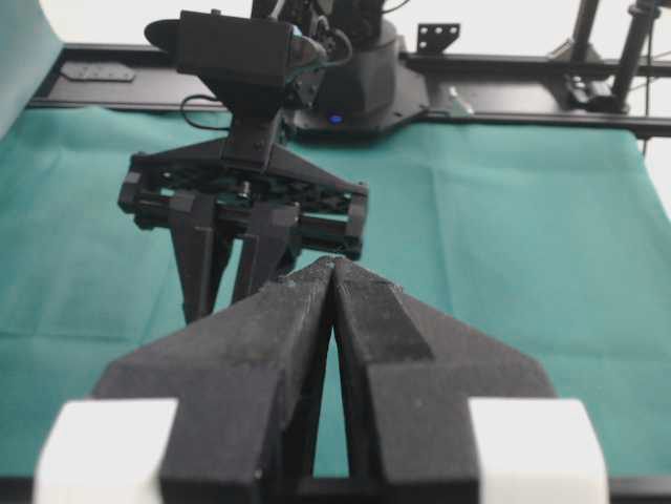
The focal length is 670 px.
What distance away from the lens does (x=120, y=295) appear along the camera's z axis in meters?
0.52

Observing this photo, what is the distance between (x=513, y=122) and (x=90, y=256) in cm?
48.5

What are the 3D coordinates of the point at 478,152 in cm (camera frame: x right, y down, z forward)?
(16.4, -10.0, 70.5)

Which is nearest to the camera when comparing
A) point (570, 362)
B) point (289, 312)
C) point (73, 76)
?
point (289, 312)

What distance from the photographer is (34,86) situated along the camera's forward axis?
75.8cm

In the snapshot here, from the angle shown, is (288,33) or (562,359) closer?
(288,33)

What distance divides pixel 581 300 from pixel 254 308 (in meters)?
0.49

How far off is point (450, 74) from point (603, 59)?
21.2cm

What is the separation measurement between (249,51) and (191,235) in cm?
9.1

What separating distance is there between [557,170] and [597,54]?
30.6 centimetres

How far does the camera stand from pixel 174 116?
0.74 metres

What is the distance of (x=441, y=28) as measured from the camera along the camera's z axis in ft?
2.87

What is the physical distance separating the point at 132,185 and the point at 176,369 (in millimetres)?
293

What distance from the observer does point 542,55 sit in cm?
89.1

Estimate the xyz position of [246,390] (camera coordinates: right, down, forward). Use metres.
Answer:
(-0.007, 0.012, 0.058)

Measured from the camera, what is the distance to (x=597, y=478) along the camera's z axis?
0.169 feet

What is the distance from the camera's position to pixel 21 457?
0.40 meters

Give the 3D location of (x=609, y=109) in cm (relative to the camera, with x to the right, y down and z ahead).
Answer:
(34.3, -16.6, 79.7)

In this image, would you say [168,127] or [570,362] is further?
[168,127]

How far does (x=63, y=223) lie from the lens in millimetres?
585

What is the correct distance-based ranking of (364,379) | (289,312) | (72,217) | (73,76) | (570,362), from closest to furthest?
(364,379) → (289,312) → (570,362) → (72,217) → (73,76)

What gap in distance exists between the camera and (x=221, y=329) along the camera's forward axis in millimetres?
76

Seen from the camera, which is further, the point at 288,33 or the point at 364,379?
the point at 288,33
